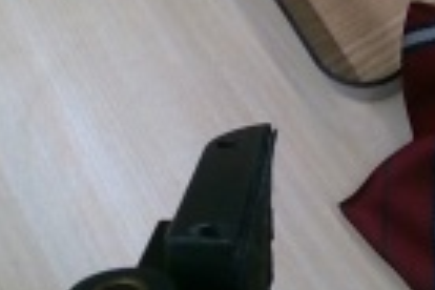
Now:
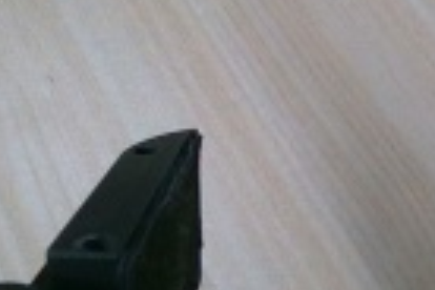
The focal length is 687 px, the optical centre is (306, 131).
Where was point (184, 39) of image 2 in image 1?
[115, 244]
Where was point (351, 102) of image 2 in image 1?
out of view
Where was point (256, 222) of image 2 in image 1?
out of view
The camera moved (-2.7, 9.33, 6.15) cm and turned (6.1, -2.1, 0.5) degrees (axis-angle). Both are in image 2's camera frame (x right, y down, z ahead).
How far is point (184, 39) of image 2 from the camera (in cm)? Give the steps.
In image 1: (115, 244)
Lens distortion: small
With the camera's turn undone = (115, 244) rotated by (-6.1, 2.1, -0.5) degrees = (139, 321)
Parallax in y = 321 − 39 = 282 px
Pixels from centre = 321 − 131 = 190 px
Depth = (focal length × move down − pixels from centre × move ahead) ÷ parallax = (687 × 9.33 − 190 × 6.15) ÷ 282 = (6409.71 − 1168.5) ÷ 282 = 5241.21 ÷ 282 = 18.6 cm
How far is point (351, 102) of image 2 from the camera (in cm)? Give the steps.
In image 1: out of view, so can't triangulate
Estimated depth ≈ 17.2 cm
